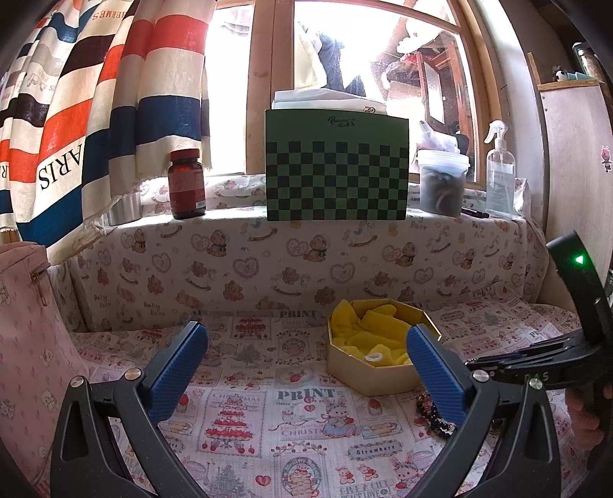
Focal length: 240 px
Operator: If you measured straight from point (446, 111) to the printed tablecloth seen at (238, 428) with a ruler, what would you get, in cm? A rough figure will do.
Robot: 133
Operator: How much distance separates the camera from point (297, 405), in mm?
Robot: 178
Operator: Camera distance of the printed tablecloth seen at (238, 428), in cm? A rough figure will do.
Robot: 15
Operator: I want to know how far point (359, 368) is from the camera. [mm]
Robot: 188
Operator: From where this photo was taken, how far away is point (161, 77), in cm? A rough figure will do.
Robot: 20
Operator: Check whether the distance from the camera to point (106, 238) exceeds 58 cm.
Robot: no
